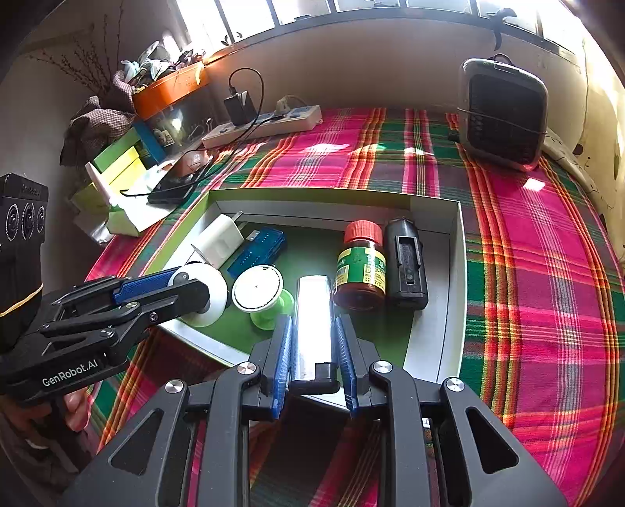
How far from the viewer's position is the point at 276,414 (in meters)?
0.07

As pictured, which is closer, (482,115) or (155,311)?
(155,311)

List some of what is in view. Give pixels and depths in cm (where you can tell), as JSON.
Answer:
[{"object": "plaid cloth", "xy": [547, 273]}, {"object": "black battery holder", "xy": [406, 263], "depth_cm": 14.3}, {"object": "red-capped bottle", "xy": [361, 265], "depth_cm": 13.9}, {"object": "small grey heater", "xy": [502, 113]}, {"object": "long silvery bar", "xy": [315, 320], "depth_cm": 11.9}]

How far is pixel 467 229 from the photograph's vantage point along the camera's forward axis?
175 millimetres

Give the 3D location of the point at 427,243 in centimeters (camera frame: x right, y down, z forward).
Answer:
(9.1, -1.5, 17.2)

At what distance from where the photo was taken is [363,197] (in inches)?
7.05

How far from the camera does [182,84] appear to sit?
415 millimetres

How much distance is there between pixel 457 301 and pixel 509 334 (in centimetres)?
5.5

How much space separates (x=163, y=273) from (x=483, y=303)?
0.745 feet

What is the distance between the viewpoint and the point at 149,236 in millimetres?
294

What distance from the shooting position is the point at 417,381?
0.239 feet

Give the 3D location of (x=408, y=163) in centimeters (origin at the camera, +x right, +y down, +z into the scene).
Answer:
(11.5, -11.6, 24.9)

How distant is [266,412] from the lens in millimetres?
65

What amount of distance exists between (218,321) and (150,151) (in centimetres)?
60.5

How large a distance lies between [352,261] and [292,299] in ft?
0.18

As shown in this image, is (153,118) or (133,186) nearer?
(133,186)

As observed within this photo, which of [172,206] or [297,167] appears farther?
[172,206]

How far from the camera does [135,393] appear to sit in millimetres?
148
